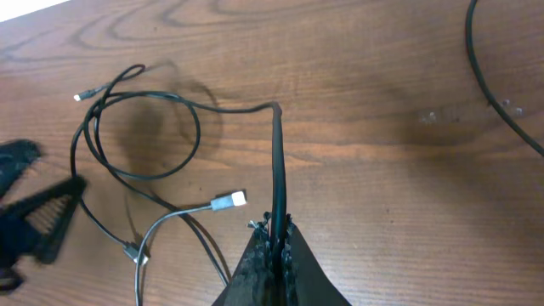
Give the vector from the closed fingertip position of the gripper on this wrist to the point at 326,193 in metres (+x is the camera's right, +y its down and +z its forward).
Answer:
(0.059, 0.008, 0.188)

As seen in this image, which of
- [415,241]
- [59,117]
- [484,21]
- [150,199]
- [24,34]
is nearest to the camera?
[415,241]

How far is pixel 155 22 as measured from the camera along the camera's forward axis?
0.436 metres

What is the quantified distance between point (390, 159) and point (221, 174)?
0.612 ft

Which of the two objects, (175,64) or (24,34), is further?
(24,34)

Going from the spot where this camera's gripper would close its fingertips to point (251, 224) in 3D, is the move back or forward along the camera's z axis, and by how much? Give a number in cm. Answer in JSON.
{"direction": "forward", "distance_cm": 20.0}

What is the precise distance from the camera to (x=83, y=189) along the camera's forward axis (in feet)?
0.878

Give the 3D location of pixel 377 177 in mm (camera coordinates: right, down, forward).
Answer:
(107, 25, 271)

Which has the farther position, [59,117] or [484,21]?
[59,117]

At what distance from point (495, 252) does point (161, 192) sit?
0.349m

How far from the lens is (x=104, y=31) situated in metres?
0.473

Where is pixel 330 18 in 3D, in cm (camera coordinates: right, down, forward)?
(7.4, -16.3, 33.4)

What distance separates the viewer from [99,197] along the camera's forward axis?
15.04 inches

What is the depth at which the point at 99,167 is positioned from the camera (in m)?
0.396

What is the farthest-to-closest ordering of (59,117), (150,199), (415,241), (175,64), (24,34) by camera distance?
(24,34) > (59,117) > (175,64) > (150,199) > (415,241)

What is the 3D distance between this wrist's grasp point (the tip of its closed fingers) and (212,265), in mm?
236

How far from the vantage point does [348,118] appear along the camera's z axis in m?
0.295

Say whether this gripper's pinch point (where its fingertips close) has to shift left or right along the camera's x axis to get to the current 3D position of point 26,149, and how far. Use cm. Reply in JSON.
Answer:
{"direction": "left", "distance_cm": 16.6}

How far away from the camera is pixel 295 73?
1.084 feet

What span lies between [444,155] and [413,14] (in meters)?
0.161

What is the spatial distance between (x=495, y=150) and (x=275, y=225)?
253 mm

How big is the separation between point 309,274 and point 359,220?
0.720 feet

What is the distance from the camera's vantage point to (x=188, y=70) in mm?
387

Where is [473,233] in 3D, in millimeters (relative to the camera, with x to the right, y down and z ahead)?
(175, 70, 234)

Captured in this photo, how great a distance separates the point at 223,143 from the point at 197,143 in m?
0.037

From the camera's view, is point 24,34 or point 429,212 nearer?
point 429,212

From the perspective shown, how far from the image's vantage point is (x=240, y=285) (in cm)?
6.4
